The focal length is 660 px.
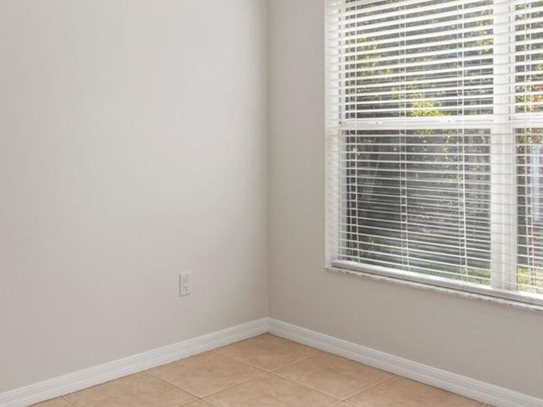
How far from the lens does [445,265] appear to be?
3288 mm

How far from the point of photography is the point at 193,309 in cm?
369

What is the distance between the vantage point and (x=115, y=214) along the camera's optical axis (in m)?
3.27

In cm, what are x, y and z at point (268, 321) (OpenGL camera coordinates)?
(-3, -70, -412)

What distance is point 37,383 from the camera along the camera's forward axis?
3035 mm

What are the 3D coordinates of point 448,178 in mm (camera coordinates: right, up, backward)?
(848, 131, -3244)

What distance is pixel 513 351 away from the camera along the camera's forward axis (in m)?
3.02

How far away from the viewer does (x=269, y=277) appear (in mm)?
4121

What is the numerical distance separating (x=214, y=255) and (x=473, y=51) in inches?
69.5

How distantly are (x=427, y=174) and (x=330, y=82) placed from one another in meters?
0.77

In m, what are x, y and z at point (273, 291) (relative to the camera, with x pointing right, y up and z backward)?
(0.00, -0.52, -4.10)

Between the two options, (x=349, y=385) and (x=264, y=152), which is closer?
(x=349, y=385)

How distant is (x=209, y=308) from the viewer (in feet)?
12.4

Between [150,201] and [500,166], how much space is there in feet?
5.62

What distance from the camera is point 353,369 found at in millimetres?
3535

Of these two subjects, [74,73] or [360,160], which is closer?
[74,73]

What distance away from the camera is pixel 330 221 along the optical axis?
3.74m

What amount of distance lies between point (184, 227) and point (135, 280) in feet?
1.31

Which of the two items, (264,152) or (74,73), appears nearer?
(74,73)

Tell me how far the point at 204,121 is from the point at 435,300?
1.52 metres

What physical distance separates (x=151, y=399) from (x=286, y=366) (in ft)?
2.54
